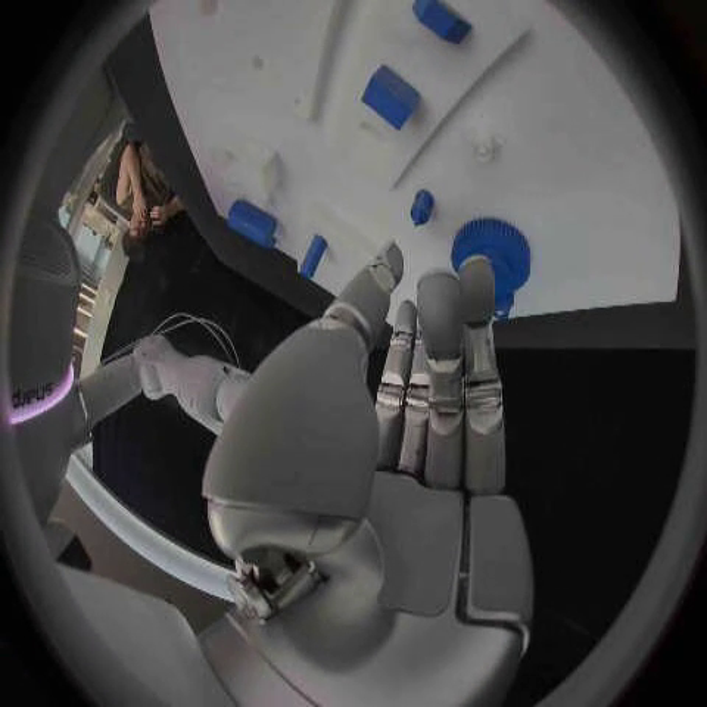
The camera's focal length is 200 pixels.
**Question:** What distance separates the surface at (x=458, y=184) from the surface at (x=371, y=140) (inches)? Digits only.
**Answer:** 2.3

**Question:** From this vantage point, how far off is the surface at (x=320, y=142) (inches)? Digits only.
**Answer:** 4.3

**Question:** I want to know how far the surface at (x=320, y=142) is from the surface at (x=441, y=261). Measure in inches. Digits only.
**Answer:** 5.1

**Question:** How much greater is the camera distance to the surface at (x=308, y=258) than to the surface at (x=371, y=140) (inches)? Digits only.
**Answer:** 3.8

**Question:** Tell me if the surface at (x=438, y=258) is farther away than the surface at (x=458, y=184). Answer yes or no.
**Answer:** yes

